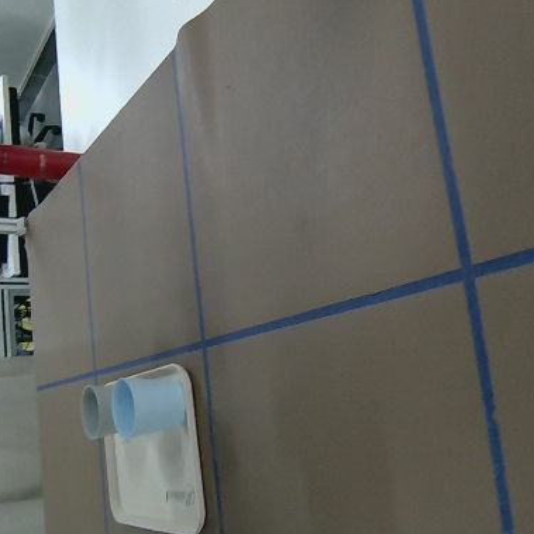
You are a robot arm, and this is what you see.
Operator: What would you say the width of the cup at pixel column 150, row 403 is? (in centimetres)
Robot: 6.7 cm
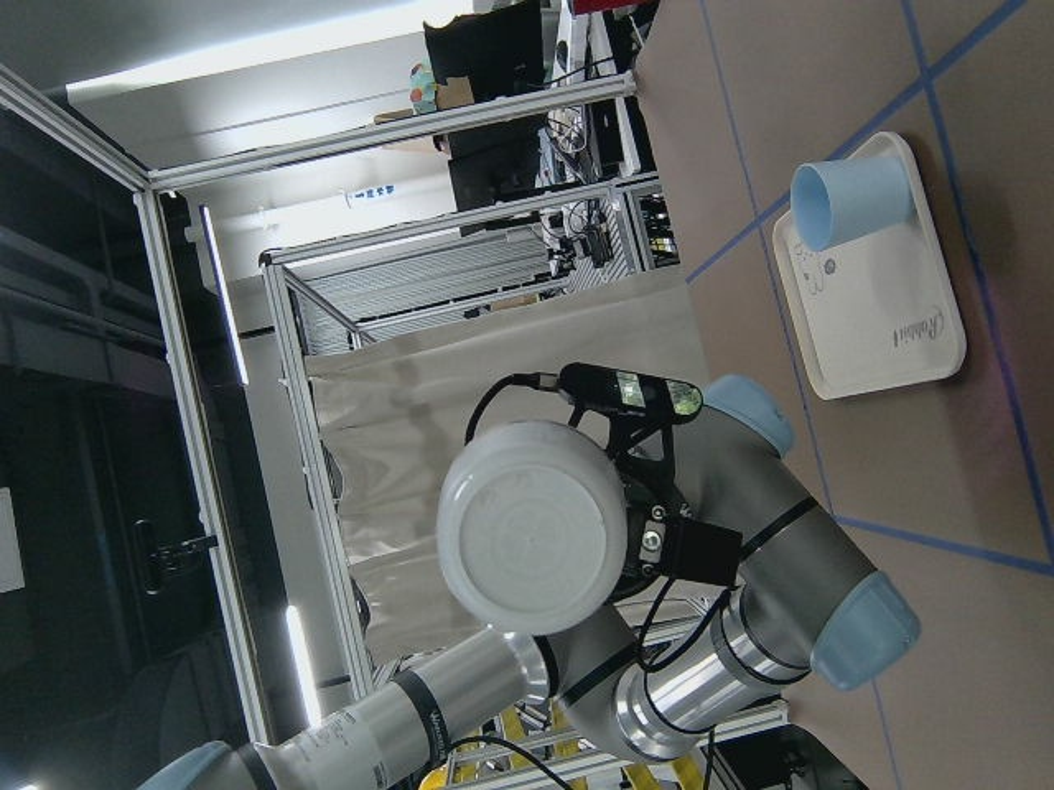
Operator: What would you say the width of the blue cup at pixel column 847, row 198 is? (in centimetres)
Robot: 6.5 cm
